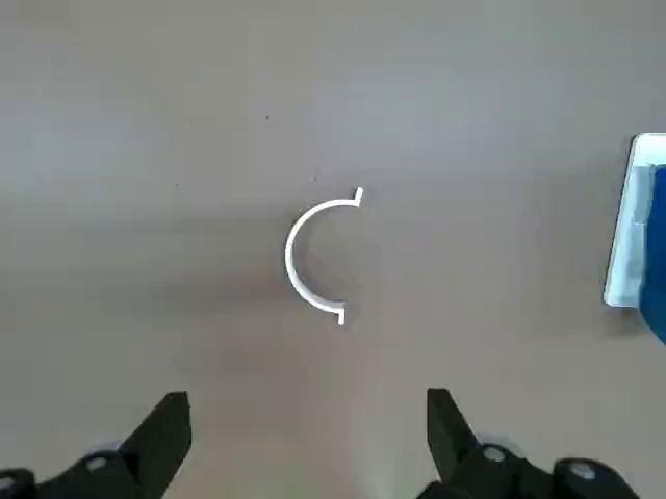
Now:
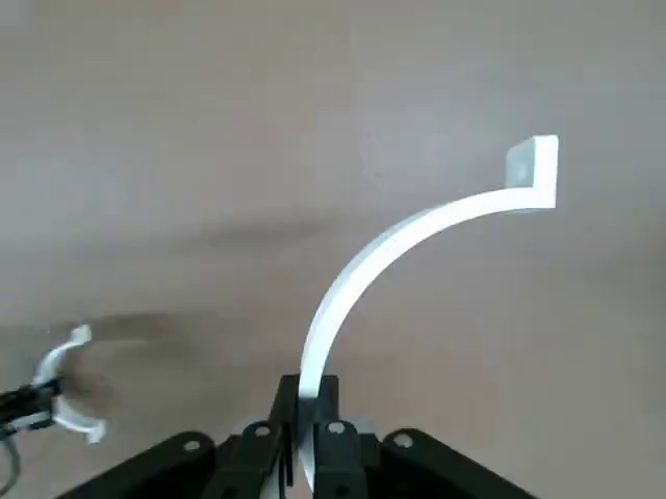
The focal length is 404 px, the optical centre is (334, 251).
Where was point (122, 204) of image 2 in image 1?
[31, 134]
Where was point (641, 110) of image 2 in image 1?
[499, 73]
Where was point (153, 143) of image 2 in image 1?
[58, 79]
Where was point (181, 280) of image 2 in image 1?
[86, 206]
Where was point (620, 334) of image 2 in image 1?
[476, 277]
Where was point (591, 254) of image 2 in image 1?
[452, 202]
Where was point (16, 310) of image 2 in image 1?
out of view
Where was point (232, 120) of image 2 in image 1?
[130, 61]
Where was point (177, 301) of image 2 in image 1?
[82, 226]
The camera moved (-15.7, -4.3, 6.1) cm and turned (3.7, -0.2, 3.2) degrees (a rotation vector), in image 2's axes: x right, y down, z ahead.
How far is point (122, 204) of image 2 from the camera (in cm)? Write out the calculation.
Same point in image 1: (31, 134)
Lens distortion: small
Without the rotation = (31, 134) rotated by (-3.7, 0.2, -3.2) degrees = (32, 179)
Disparity in x = 32 - 122 = -90 px
Pixels from centre = 32 - 334 = -302 px
Depth = (focal length * move right - pixels from centre * move ahead) / disparity = (404 * (-15.7) - (-302) * 6.1) / (-90) = (-6342.8 - (-1842.2)) / (-90) = -4500.6 / (-90) = 50.0 cm
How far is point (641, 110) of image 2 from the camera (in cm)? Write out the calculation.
Same point in image 1: (499, 73)
Lens distortion: small
Without the rotation = (499, 73) rotated by (-3.7, 0.2, -3.2) degrees = (487, 94)
Disparity in x = 487 - 641 = -154 px
Pixels from centre = 487 - 334 = 153 px
Depth = (focal length * move right - pixels from centre * move ahead) / disparity = (404 * (-15.7) - 153 * 6.1) / (-154) = (-6342.8 - 933.3) / (-154) = -7276.1 / (-154) = 47.2 cm
